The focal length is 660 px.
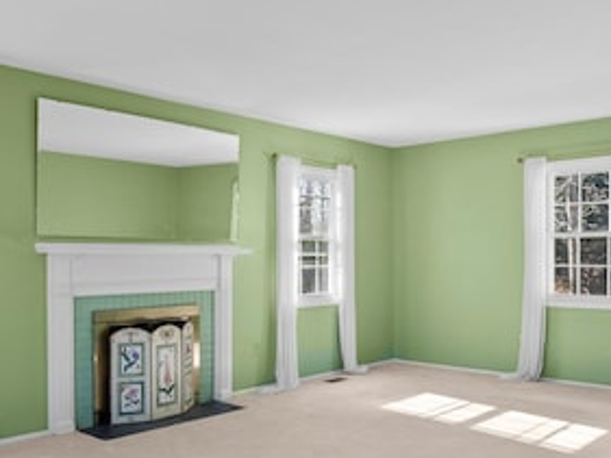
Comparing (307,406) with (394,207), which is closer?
(307,406)

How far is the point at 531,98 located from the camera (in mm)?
5587

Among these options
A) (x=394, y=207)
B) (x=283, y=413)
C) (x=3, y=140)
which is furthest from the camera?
(x=394, y=207)

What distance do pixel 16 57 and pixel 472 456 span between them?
3.83 meters

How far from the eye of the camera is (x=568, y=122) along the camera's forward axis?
656 cm

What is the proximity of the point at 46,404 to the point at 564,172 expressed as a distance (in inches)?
201

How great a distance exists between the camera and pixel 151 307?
512 cm

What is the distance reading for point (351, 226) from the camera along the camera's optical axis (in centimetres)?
697

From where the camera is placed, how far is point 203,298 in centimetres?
557

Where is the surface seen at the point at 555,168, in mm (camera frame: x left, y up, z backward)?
(-2379, 578, -6676)

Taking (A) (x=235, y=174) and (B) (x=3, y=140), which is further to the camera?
(A) (x=235, y=174)

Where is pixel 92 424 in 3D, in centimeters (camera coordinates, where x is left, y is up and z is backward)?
(156, -142, -463)

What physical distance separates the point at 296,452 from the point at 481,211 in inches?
152

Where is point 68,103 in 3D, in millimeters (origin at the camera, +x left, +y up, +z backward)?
(1703, 897, -4608)

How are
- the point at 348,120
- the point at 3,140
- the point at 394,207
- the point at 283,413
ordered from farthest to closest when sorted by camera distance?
1. the point at 394,207
2. the point at 348,120
3. the point at 283,413
4. the point at 3,140

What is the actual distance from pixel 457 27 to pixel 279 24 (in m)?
1.00

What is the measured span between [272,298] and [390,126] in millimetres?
2056

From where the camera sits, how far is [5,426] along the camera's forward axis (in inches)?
163

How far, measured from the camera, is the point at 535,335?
6.60m

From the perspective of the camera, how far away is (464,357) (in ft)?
23.7

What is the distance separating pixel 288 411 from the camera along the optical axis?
5.26 m

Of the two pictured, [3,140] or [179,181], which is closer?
[3,140]

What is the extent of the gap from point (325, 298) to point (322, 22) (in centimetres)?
366
